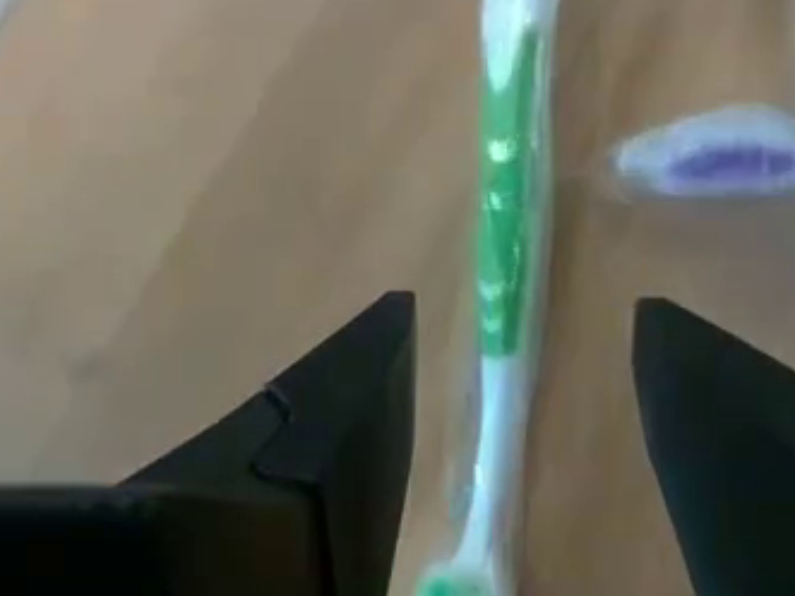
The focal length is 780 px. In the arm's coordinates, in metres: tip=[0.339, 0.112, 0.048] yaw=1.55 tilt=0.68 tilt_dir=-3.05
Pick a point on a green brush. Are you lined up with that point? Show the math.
Green brush: pixel (503, 179)
Spot straight below the gripper: (527, 371)
Gap right in the picture ≈ -0.004 m
Gap up in the picture ≈ 0.034 m
Picture right, in the arm's axes = (cos(yaw), sin(yaw)) = (cos(1.55), sin(1.55)) = (0.021, 1.000)
Picture up, in the arm's axes = (-sin(yaw), cos(yaw)) = (-1.000, 0.021)
Move = gap right × picture right + gap up × picture up = -0.004 × (0.021, 1.000) + 0.034 × (-1.000, 0.021) = (-0.034, -0.003) m
Goal = tip + move = (0.339, 0.112) + (-0.034, -0.003) = (0.305, 0.109) m
Length of the move = √((-0.034)² + (-0.003)²) = 0.034 m
Lined up (within 0.02 m)? 0.034 ≥ 0.02, so no
